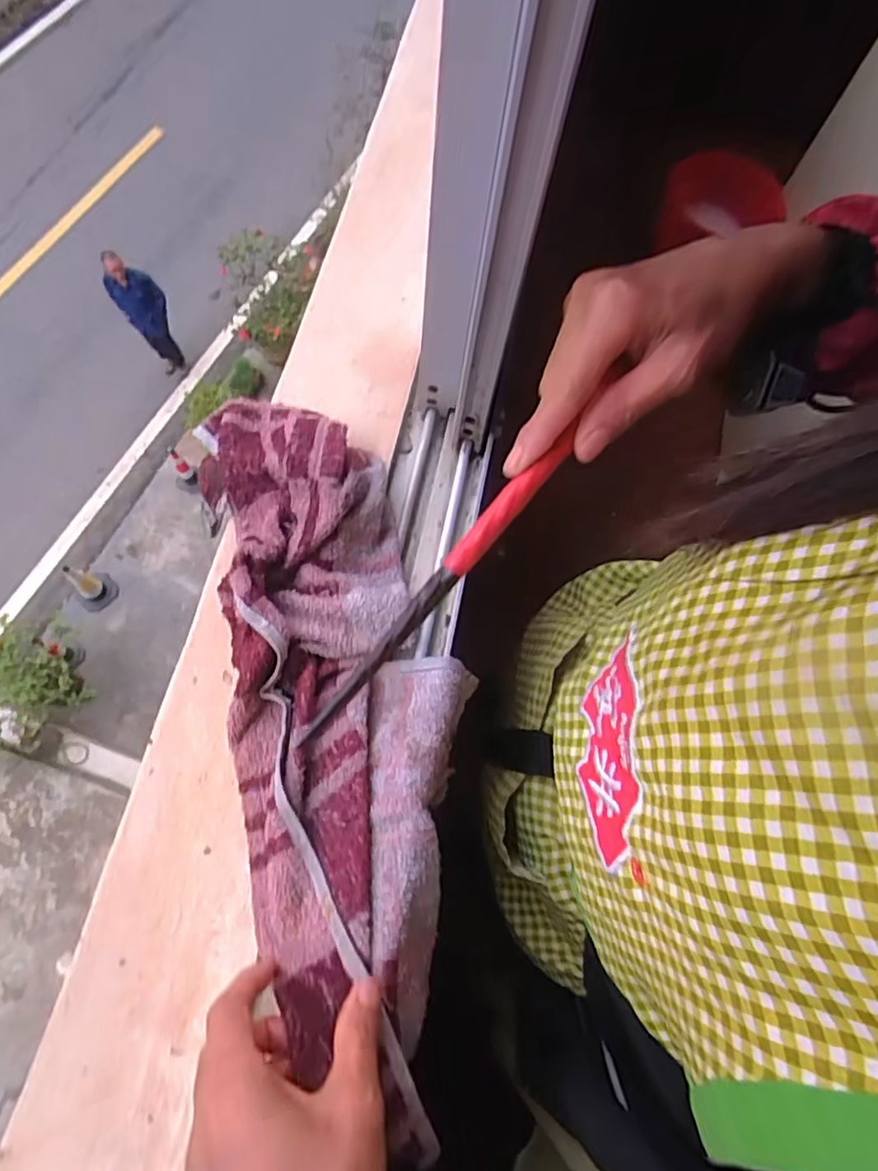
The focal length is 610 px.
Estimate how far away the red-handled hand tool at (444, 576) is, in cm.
27.8
